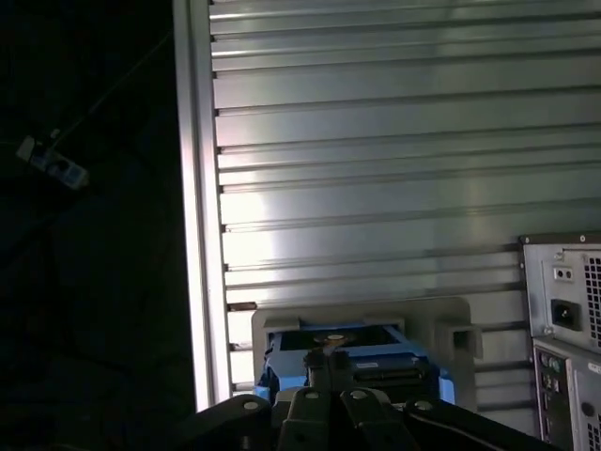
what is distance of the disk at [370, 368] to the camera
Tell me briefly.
Looking through the camera, the disk at [370, 368] is about 225mm away.
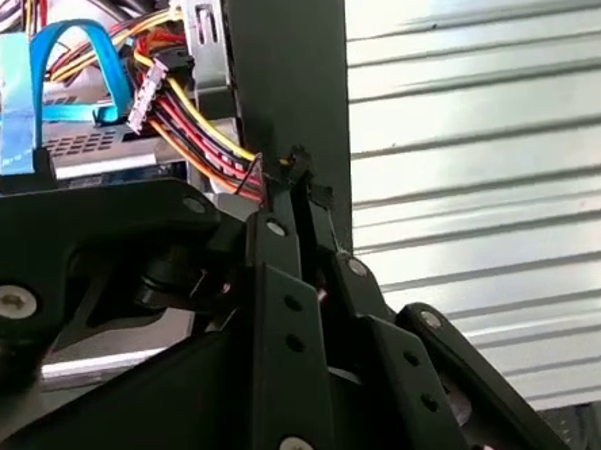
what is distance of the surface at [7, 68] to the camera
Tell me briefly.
Looking through the camera, the surface at [7, 68] is about 125mm away.
